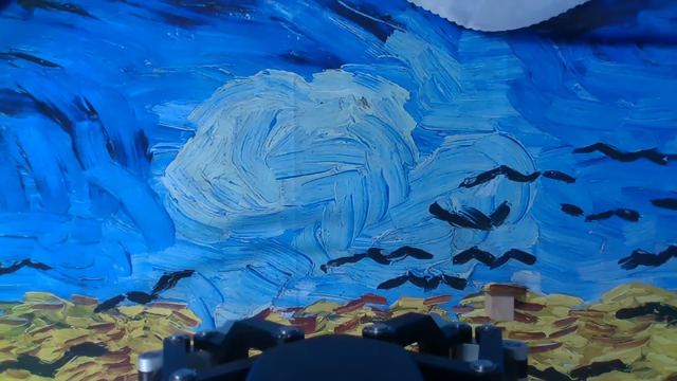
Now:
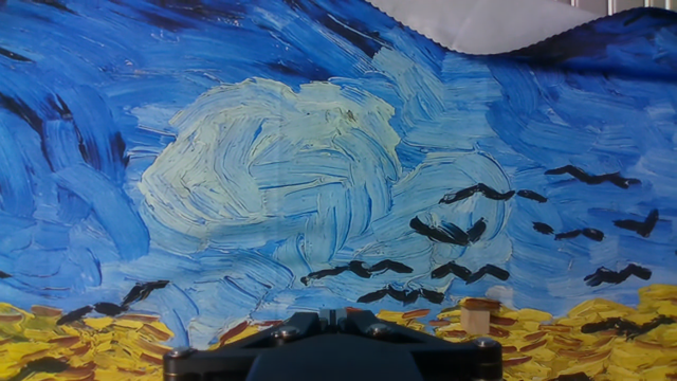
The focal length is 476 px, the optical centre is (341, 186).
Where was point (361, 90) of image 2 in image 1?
[374, 76]
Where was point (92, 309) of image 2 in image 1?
[125, 298]
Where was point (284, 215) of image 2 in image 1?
[301, 204]
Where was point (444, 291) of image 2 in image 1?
[467, 277]
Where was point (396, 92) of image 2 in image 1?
[410, 76]
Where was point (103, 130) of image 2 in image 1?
[127, 129]
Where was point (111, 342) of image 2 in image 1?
[143, 328]
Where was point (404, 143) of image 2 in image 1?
[421, 127]
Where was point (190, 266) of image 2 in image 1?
[213, 255]
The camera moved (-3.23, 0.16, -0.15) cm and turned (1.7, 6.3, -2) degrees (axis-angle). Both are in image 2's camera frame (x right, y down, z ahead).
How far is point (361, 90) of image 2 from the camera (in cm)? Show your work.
Match in image 1: (374, 76)
Lens distortion: small
With the camera's turn undone = (374, 76) rotated by (-1.7, -6.3, 2) degrees = (325, 91)
Disparity in x = 325 - 361 = -36 px
Pixels from centre = 325 - 341 = -16 px
Depth = (focal length * move right - pixels from centre * move ahead) / disparity = (476 * (-3.23) - (-16) * (-0.15)) / (-36) = (-1537.48 - 2.4) / (-36) = -1539.88 / (-36) = 42.8 cm
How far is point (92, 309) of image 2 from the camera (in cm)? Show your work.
Match in image 1: (125, 298)
Lens distortion: small
With the camera's turn undone = (125, 298) rotated by (-1.7, -6.3, 2) degrees = (52, 311)
Disparity in x = 52 - 92 = -40 px
Pixels from centre = 52 - 341 = -289 px
Depth = (focal length * move right - pixels from centre * move ahead) / disparity = (476 * (-3.23) - (-289) * (-0.15)) / (-40) = (-1537.48 - 43.35) / (-40) = -1580.83 / (-40) = 39.5 cm
